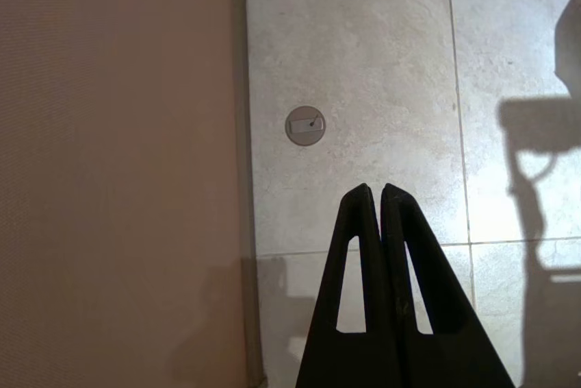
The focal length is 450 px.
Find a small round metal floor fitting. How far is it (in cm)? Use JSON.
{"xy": [304, 123], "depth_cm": 64.7}
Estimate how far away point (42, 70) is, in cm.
25.5
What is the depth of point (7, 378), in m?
0.222
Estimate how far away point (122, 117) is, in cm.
33.3
